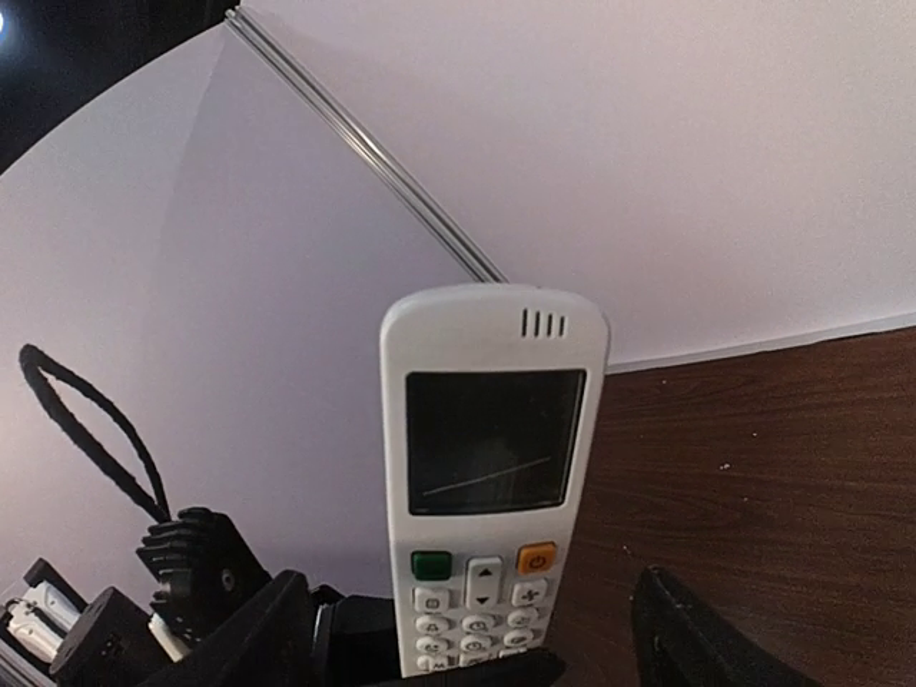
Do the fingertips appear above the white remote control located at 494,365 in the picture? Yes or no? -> no
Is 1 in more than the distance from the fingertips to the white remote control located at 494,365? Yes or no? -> no
